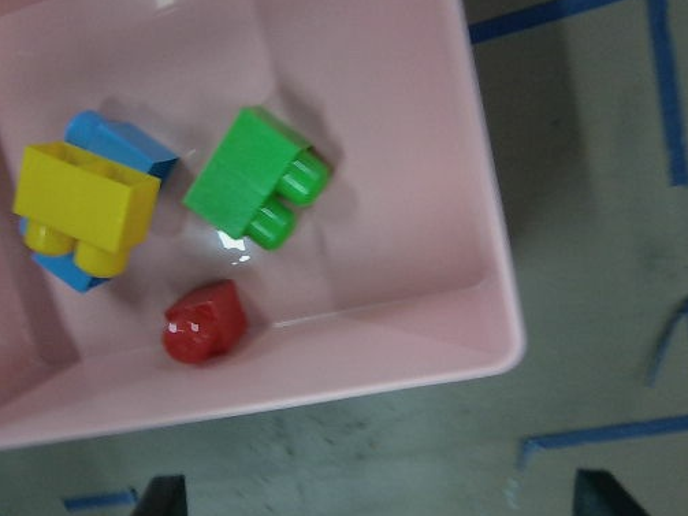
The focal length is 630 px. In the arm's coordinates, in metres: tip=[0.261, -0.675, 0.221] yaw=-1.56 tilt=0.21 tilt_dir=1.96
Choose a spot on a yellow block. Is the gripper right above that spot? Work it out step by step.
Yellow block: at (85, 203)
Going straight down, the gripper lands at: (423, 297)
Error right in the picture ≈ -0.170 m
Error up in the picture ≈ 0.059 m
Picture right, in the arm's axes = (cos(yaw), sin(yaw)) = (cos(-1.56), sin(-1.56)) = (0.011, -1.000)
Picture up, in the arm's axes = (-sin(yaw), cos(yaw)) = (1.000, 0.011)
Move = error right × picture right + error up × picture up = -0.170 × (0.011, -1.000) + 0.059 × (1.000, 0.011) = (0.057, 0.171) m
New position = tip + move = (0.261, -0.675) + (0.057, 0.171) = (0.318, -0.504) m
Distance to move = √(0.057² + 0.171²) = 0.180 m
Lined up (within 0.02 m)? 0.180 ≥ 0.02, so no
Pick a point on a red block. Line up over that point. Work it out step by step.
Red block: at (207, 322)
Going straight down, the gripper lands at: (423, 297)
Error right in the picture ≈ -0.121 m
Error up in the picture ≈ -0.012 m
Picture right, in the arm's axes = (cos(yaw), sin(yaw)) = (cos(-1.56), sin(-1.56)) = (0.011, -1.000)
Picture up, in the arm's axes = (-sin(yaw), cos(yaw)) = (1.000, 0.011)
Move = error right × picture right + error up × picture up = -0.121 × (0.011, -1.000) + (-0.012) × (1.000, 0.011) = (-0.013, 0.121) m
New position = tip + move = (0.261, -0.675) + (-0.013, 0.121) = (0.248, -0.554) m
Distance to move = √((-0.013)² + 0.121²) = 0.122 m
Lined up to begin with (within 0.02 m)? 0.122 ≥ 0.02, so no
